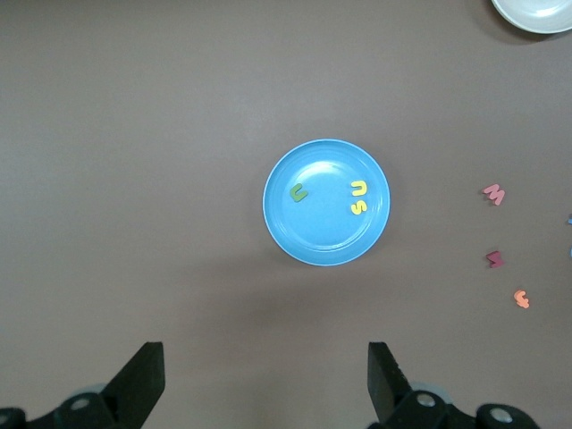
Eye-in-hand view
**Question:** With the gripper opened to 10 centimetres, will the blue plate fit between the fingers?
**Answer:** No.

